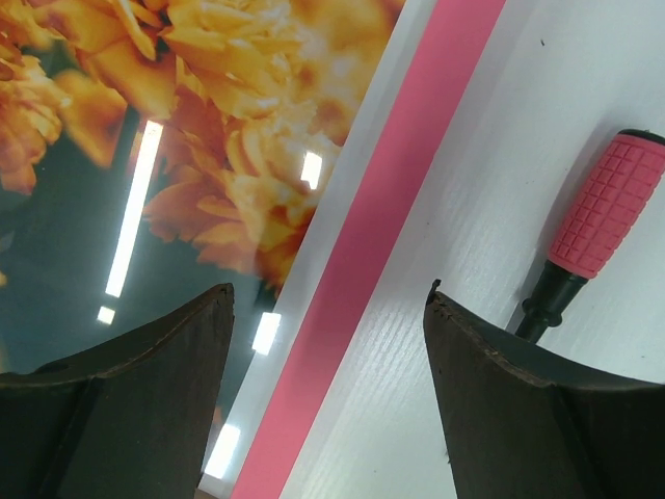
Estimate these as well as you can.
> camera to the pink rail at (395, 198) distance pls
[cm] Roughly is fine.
17 cm from the camera.
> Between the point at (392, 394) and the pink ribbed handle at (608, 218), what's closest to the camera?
That's the pink ribbed handle at (608, 218).
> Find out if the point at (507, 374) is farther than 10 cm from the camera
No.
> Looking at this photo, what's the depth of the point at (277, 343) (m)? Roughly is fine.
Estimated at 0.19 m.
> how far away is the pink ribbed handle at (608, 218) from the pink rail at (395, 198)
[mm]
About 79 mm, straight-line.
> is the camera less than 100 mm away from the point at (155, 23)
No.
